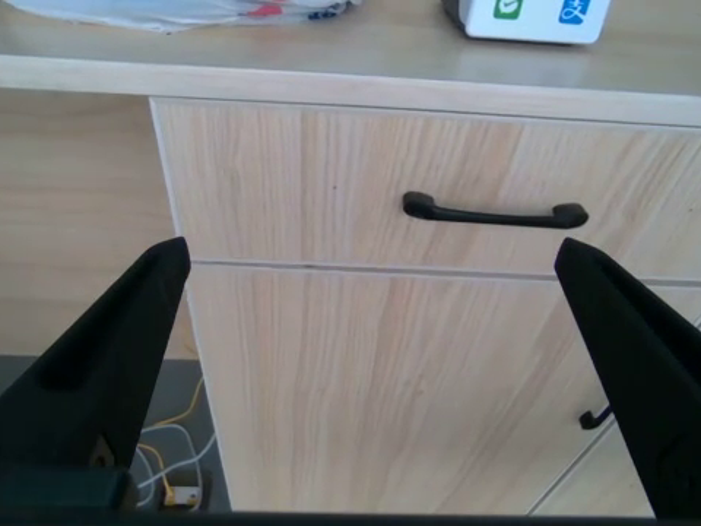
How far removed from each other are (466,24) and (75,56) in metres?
0.233

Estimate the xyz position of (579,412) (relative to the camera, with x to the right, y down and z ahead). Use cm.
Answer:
(23.8, 15.6, 50.7)

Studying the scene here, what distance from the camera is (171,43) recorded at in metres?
0.283

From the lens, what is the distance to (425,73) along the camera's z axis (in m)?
0.275

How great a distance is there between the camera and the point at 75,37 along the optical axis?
0.930ft

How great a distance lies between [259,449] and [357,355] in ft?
0.696

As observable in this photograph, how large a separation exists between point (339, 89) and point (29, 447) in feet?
0.770

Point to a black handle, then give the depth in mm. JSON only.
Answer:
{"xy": [495, 215], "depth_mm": 306}

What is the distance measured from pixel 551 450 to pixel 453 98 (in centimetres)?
46.3

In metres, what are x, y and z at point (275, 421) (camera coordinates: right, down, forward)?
(-0.079, 0.168, 0.510)

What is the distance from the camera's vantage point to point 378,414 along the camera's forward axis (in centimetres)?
50.2

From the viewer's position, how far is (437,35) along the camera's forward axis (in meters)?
0.330

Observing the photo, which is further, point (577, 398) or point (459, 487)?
point (459, 487)

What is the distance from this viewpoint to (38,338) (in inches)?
47.45

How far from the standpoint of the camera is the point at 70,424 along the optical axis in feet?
0.237

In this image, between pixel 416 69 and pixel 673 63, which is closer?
pixel 416 69

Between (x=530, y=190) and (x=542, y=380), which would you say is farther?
(x=542, y=380)

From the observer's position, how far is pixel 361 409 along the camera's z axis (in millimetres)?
497
